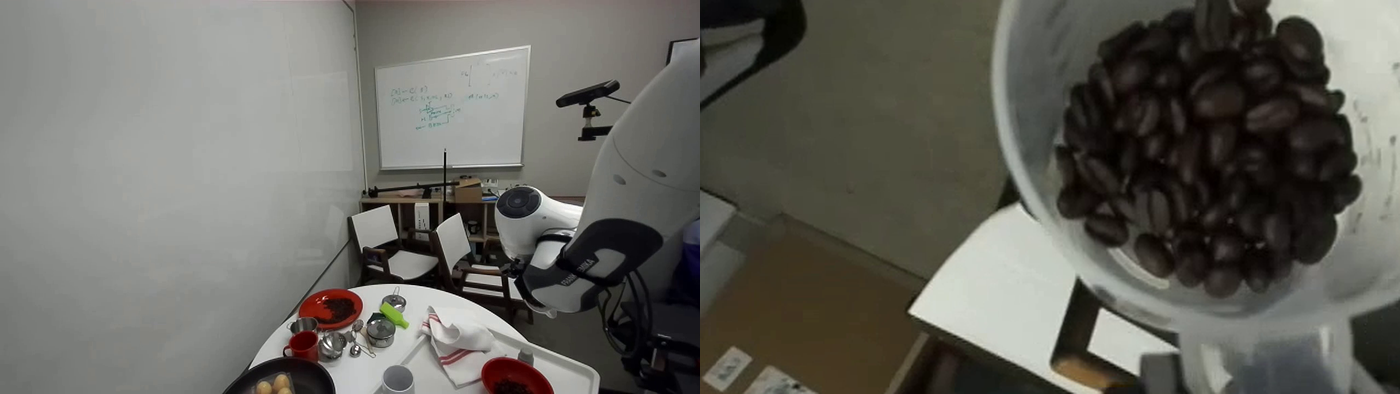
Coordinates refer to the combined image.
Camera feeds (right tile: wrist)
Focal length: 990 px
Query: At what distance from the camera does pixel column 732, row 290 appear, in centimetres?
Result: 262.0 centimetres
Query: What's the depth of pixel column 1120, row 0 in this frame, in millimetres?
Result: 185 millimetres
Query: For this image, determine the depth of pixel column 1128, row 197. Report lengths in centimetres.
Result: 17.7 centimetres
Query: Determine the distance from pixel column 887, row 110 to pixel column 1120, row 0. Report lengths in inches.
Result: 78.3 inches
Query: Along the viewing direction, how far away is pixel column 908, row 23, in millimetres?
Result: 1902 millimetres
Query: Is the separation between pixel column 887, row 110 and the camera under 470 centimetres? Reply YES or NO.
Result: YES
